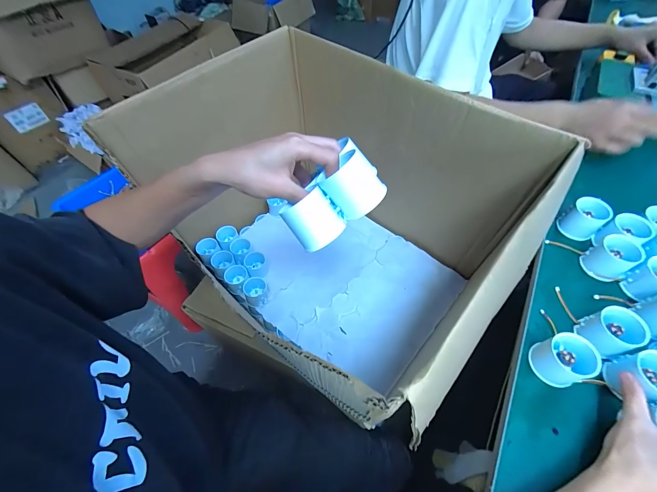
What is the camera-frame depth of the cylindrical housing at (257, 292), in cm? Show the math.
Opposite edges: (255, 277), (255, 307)
True size across the view ≈ 7.1 cm
Size in the image = 307 - 277 = 30 px
Focal length ≈ 290 px
Distance from the camera = focal length · true size / size in the image = 290 · 7.1 / 30 = 68.6 cm
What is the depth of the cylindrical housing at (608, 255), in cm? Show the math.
Opposite edges: (587, 274), (635, 239)
True size across the view ≈ 9.2 cm
Size in the image = √((635 - 587)² + (274 - 239)²) = 59 px
Distance from the camera = focal length · true size / size in the image = 290 · 9.2 / 59 = 45.2 cm
